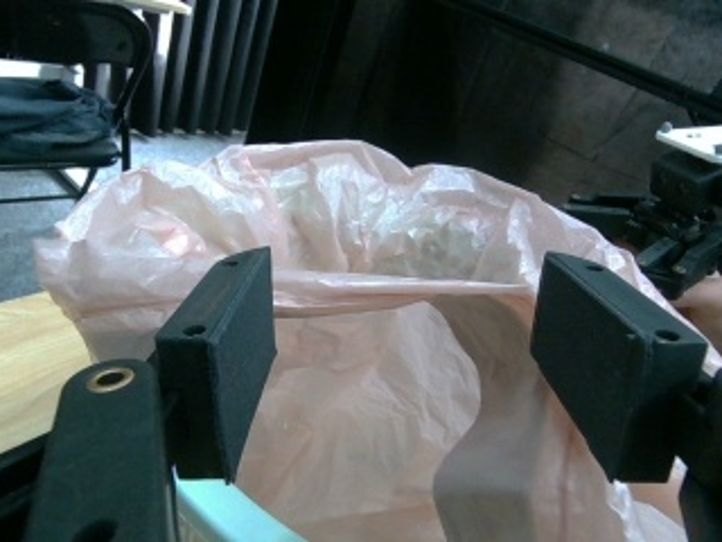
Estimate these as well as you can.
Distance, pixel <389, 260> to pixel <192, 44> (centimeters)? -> 233.9 centimeters
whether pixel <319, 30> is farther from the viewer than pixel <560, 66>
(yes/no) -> Yes
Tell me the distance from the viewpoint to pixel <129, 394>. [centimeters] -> 6.7 centimeters
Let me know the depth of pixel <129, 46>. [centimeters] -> 108.2 centimeters
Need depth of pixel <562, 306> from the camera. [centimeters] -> 9.6 centimeters
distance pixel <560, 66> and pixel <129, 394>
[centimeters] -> 132.5 centimeters
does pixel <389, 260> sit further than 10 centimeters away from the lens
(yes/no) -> Yes
